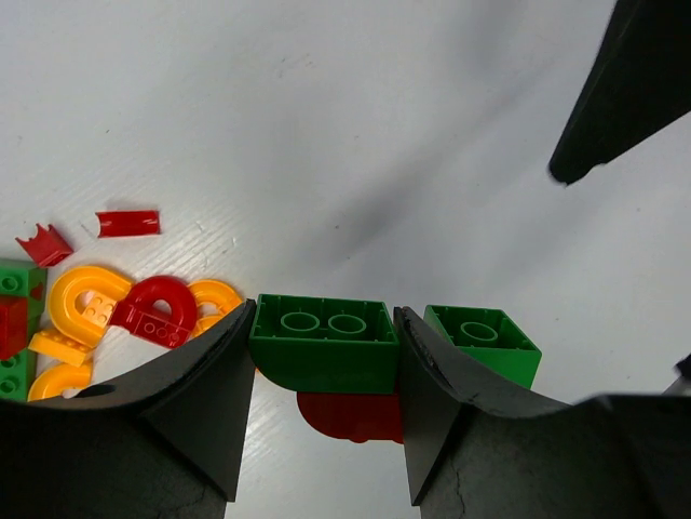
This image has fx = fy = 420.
point x=623, y=416 depth estimate: 1.3 inches
viewer distance to the red arch at x=160, y=308: 10.8 inches
distance the green brick at x=324, y=344 to the smaller green block at x=483, y=342: 2.2 inches
the green brick at x=324, y=344 observed depth: 5.0 inches
real distance point x=383, y=359 to the red arch at x=160, y=308: 7.7 inches
